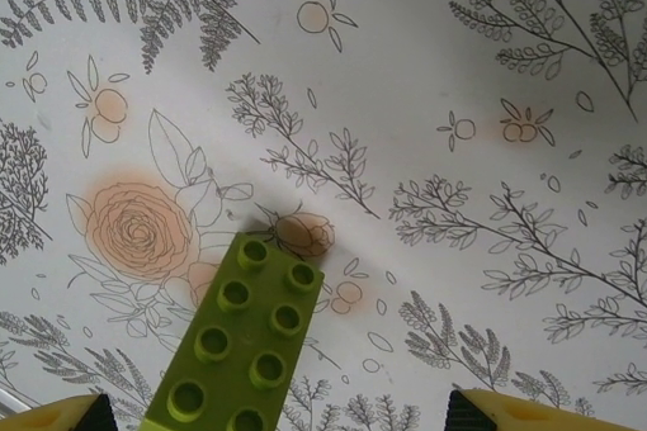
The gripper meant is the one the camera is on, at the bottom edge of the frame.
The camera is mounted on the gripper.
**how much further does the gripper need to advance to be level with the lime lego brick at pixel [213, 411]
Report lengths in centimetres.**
2.1 cm from the fingertips.

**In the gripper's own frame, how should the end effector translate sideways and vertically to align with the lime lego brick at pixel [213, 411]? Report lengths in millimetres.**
It's 16 mm to the left and 20 mm down.

